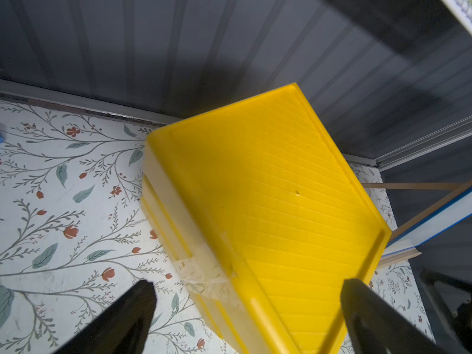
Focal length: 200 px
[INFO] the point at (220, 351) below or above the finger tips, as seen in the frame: below
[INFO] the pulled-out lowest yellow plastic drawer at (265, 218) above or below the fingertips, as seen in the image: above
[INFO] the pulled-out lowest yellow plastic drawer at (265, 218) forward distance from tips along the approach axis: 65 millimetres
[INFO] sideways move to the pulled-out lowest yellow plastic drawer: right by 15 millimetres
